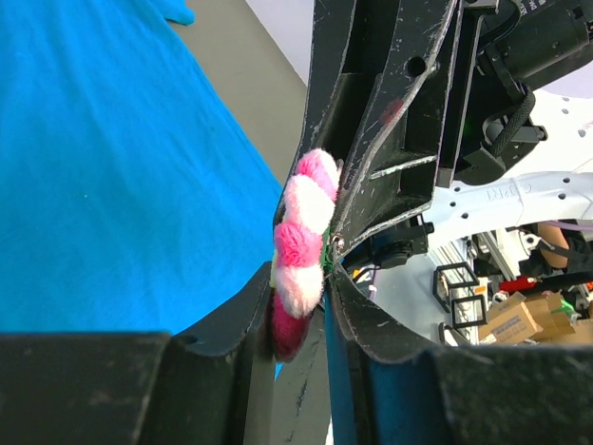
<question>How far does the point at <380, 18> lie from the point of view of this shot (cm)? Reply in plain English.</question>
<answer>Judging by eye, the point at <380, 18> is 16.1cm from the camera.</answer>
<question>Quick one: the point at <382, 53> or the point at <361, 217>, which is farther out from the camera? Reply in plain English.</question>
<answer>Of the pair the point at <361, 217> and the point at <382, 53>, the one farther out is the point at <382, 53>.</answer>
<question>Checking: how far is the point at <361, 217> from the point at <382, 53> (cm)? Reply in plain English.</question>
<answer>Measured in 3D, the distance from the point at <361, 217> to the point at <382, 53> is 7.7cm.</answer>
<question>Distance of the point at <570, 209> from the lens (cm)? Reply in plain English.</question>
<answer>The range from the camera to the point at <570, 209> is 40.2cm.</answer>
